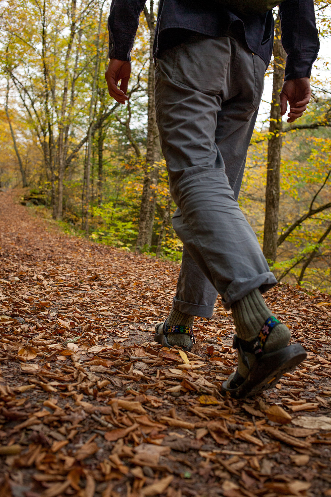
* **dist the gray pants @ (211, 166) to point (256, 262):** 13.9 in
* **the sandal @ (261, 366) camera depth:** 44.0 in
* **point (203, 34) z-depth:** 51.8 in
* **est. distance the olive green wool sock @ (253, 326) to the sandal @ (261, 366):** 4.5 in
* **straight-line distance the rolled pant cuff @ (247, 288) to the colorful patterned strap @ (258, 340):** 6.1 in
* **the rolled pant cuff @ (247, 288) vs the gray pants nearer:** The rolled pant cuff
